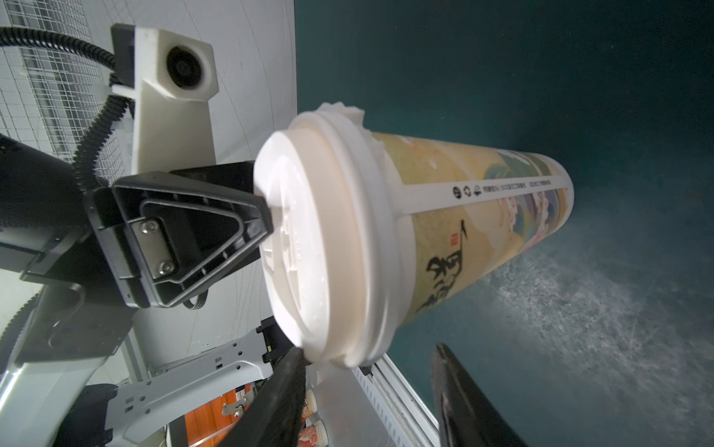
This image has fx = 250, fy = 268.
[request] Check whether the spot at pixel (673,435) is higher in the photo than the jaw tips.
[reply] No
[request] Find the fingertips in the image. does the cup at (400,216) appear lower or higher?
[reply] Higher
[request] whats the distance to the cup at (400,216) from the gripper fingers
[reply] About 57 millimeters
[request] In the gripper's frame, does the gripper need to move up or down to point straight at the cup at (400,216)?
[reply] Up
